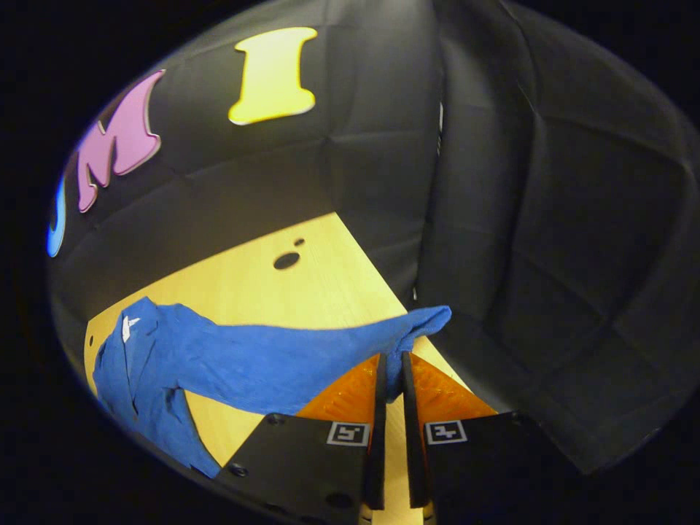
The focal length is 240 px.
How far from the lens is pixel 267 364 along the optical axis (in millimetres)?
230

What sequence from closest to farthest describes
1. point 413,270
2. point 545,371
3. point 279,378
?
point 279,378, point 545,371, point 413,270

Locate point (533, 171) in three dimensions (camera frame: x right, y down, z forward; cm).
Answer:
(35.2, -21.4, 32.3)

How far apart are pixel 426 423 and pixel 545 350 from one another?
59.6 cm

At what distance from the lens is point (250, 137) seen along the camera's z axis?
37.8 centimetres

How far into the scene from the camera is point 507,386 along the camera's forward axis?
1.756 feet

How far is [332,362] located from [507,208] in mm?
493

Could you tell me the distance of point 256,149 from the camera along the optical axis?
403 millimetres

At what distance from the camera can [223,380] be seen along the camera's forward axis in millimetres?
216

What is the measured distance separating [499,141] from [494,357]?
0.70m

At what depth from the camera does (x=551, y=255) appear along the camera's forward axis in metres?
0.34

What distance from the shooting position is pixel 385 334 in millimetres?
221

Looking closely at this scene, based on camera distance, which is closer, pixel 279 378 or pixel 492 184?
pixel 279 378

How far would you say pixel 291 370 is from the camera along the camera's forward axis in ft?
0.71

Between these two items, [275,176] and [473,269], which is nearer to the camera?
[275,176]

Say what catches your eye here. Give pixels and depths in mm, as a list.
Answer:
- table (265, 288): 387 mm

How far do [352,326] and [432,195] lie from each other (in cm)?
49.7

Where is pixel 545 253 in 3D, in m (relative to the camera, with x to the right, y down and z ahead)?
(0.398, -0.025, 0.358)
